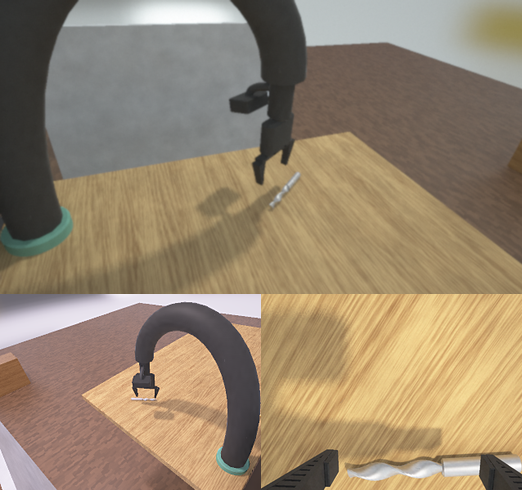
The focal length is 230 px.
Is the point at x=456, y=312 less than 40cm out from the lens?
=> yep
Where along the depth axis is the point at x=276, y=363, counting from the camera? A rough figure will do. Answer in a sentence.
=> In camera coordinates, the point at x=276, y=363 has a depth of 16cm.
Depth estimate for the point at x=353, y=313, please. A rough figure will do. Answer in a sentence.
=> The distance from the camera to the point at x=353, y=313 is 15cm.
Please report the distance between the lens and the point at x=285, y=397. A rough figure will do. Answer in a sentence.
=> The point at x=285, y=397 is at a depth of 16cm.
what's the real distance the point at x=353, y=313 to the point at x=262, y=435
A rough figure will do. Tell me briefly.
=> Straight-line distance, the point at x=353, y=313 to the point at x=262, y=435: 11cm.
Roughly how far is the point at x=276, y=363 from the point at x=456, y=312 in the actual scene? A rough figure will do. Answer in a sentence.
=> Measured point to point, the point at x=276, y=363 and the point at x=456, y=312 are 12cm apart.
